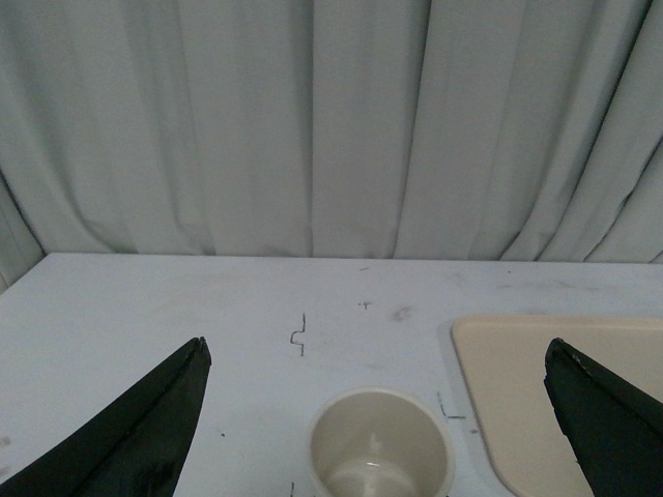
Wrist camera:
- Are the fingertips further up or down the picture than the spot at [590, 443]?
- up
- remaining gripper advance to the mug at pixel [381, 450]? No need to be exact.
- 0.13 metres
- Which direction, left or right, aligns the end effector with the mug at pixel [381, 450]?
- right
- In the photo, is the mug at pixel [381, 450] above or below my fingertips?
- below
